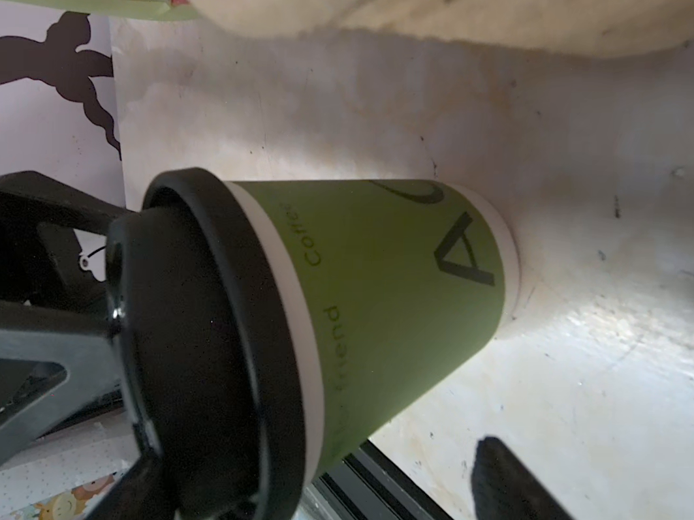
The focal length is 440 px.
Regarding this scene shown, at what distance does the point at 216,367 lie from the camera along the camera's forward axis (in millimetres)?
87

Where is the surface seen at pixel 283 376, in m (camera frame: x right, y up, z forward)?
(-0.013, -0.021, 0.088)

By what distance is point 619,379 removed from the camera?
14.2cm

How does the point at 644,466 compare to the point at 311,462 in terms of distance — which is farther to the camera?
the point at 644,466

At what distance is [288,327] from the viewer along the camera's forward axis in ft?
0.296

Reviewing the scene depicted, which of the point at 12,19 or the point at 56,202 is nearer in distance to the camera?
the point at 56,202

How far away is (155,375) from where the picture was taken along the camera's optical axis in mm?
85

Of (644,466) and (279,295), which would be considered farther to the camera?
(644,466)

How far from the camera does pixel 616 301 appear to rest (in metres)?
0.138

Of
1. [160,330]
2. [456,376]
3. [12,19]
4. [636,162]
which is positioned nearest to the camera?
[160,330]

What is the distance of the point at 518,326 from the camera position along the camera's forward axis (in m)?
0.165

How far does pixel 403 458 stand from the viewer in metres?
0.233

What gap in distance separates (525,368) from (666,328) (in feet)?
0.160

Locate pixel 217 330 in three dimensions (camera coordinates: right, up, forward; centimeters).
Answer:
(-2.6, -1.3, 8.8)

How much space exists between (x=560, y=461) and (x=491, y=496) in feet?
0.289

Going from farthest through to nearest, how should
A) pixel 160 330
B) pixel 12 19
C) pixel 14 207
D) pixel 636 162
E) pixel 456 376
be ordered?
pixel 12 19, pixel 456 376, pixel 14 207, pixel 636 162, pixel 160 330

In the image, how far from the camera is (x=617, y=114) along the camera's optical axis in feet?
0.412

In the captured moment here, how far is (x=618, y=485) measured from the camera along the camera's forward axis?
0.494 feet

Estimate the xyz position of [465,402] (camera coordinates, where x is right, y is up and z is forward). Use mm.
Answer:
(48, -54, 193)

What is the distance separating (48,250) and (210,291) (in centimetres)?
11.5

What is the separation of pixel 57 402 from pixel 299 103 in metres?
0.180

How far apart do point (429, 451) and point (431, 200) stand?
0.416 feet

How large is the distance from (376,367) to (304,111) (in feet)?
0.567
